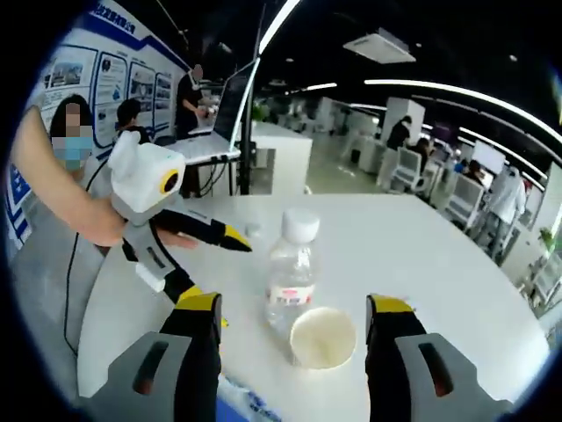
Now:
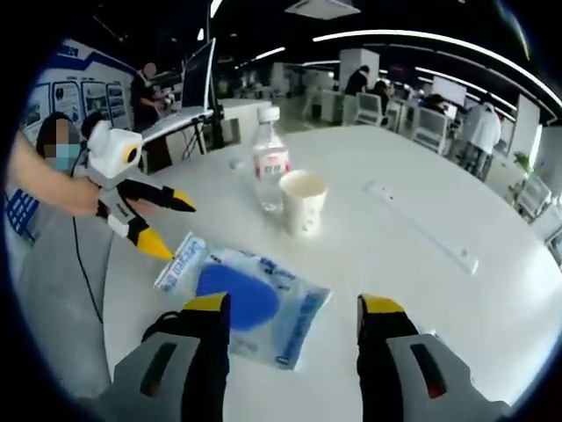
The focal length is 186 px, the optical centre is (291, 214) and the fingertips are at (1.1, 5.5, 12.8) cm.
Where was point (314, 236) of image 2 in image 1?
[319, 374]
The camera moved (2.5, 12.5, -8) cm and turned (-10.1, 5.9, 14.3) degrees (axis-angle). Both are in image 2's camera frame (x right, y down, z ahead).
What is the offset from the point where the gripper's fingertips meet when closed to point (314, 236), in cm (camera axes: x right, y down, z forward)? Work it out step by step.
In image 1: (319, 374)
Lens distortion: too large to triangulate
Depth ≈ 28.6 cm
Right of the camera ≈ 3.7 cm
Down from the camera ≈ 3.3 cm
Offset = (right, down, depth) - fingertips = (3.7, 3.3, 28.6) - (1.1, 5.5, 12.8) = (2.6, -2.2, 15.8) cm
Between the fingers? no
